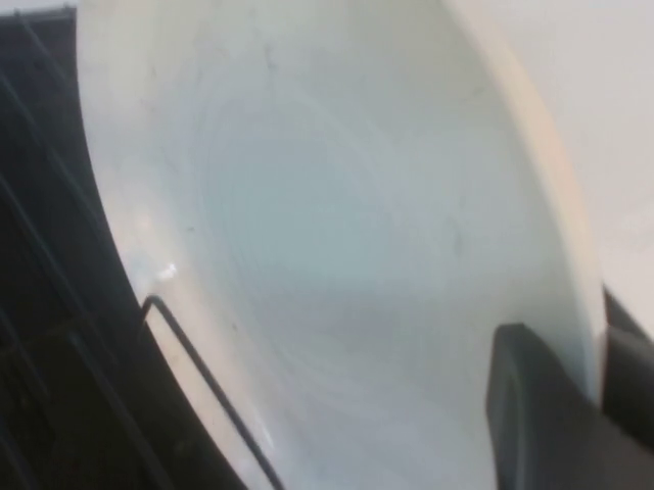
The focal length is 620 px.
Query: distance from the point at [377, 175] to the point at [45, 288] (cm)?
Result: The point at [377, 175] and the point at [45, 288] sit about 24.0 centimeters from each other.
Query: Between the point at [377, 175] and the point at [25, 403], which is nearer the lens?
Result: In the depth comparison of the point at [25, 403] and the point at [377, 175], the closer one is the point at [377, 175].
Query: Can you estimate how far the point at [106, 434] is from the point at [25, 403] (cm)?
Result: A straight line from the point at [25, 403] to the point at [106, 434] would be 4.0 centimeters long.
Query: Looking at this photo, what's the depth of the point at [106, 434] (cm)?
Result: Measured from the camera, the point at [106, 434] is 29.2 centimeters away.
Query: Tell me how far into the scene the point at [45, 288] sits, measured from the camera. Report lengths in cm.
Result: The point at [45, 288] lies at roughly 32.5 centimeters from the camera.
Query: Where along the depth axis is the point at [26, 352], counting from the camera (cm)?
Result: The distance between the lens and the point at [26, 352] is 30.2 centimeters.
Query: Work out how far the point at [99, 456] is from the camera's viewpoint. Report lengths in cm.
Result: In this image, the depth of the point at [99, 456] is roughly 28.5 centimeters.
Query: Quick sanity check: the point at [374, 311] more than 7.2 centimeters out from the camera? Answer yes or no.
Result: Yes
